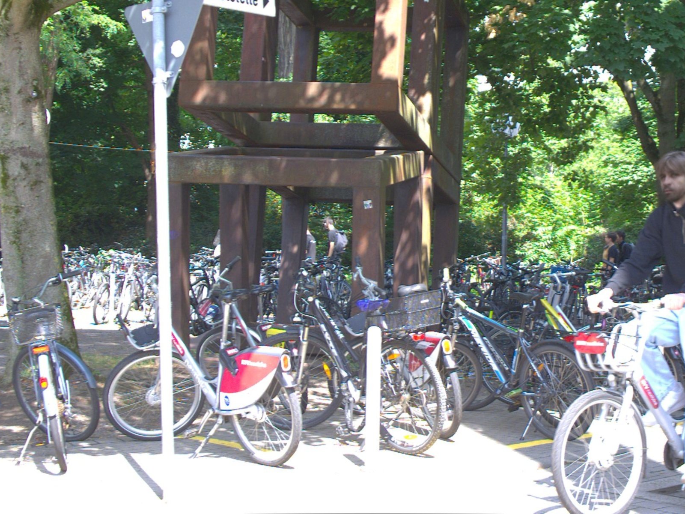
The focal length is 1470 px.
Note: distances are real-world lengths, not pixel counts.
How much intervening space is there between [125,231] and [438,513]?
122ft

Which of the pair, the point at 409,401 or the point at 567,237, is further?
the point at 567,237

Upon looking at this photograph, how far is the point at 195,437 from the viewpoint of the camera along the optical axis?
8989 mm

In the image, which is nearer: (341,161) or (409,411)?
(409,411)

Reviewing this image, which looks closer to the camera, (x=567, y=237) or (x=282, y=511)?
(x=282, y=511)

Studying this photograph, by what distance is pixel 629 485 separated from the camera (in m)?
8.43

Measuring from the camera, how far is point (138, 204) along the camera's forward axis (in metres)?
44.5

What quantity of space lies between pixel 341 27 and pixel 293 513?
1205 centimetres

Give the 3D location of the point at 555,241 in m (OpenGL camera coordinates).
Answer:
(5.40, 0.40, -37.09)

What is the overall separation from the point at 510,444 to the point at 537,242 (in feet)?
106

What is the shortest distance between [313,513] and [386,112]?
718 centimetres

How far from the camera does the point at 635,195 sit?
39270 mm

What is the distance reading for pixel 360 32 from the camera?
19.0 meters

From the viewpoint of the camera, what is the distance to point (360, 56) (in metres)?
19.8

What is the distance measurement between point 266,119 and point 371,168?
9.62 feet

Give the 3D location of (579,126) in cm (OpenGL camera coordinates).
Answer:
(343, 188, -2120)

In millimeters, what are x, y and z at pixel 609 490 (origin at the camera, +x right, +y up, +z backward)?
(1509, -1314, -8296)

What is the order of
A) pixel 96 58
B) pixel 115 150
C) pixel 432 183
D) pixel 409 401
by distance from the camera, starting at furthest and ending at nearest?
pixel 115 150
pixel 96 58
pixel 432 183
pixel 409 401

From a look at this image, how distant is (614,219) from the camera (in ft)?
132

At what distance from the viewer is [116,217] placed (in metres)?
44.3

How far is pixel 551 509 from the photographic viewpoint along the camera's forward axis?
7706 millimetres

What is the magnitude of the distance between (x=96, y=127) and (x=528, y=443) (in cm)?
3116

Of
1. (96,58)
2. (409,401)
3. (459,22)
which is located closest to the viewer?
(409,401)
